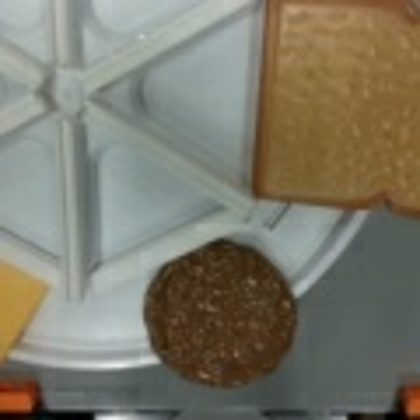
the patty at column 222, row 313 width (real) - 7.2 centimeters
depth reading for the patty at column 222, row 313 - 25.2 centimeters
